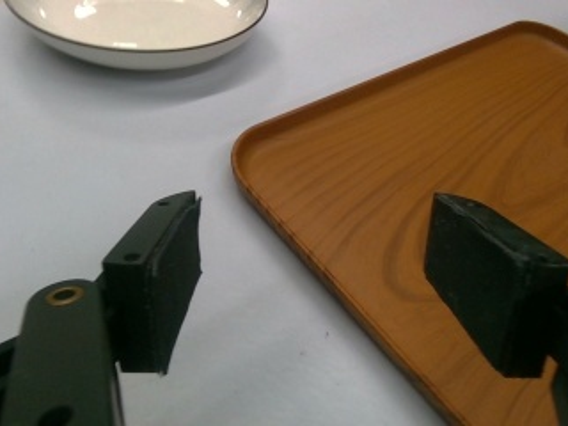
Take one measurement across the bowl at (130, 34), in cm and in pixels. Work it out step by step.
True span ≈ 12.9 cm
Opposite edges: (36, 34), (249, 34)
Span in the image = 249 - 36 = 213 px
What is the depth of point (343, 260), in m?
0.189
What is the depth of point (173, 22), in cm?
30.6
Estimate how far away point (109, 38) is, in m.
0.279
